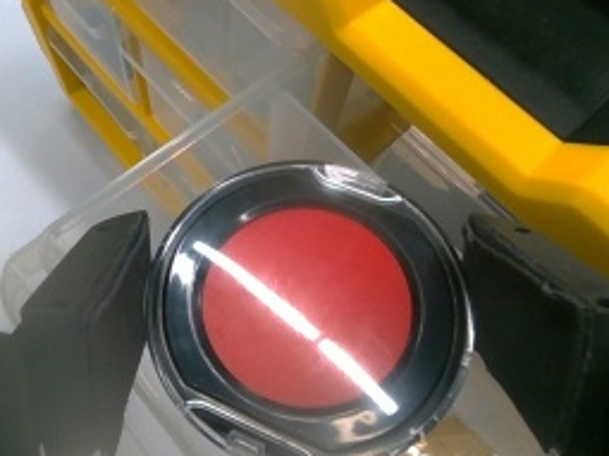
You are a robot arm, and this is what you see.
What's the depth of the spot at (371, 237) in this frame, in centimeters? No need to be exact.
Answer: about 9 centimeters
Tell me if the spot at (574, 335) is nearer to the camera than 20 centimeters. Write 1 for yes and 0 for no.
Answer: 1
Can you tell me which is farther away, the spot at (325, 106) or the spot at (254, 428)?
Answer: the spot at (325, 106)
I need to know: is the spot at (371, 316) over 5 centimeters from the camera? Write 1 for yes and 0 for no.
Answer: 1
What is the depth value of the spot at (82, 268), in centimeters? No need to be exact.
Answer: about 8 centimeters
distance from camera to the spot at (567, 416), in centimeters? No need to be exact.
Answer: about 8 centimeters
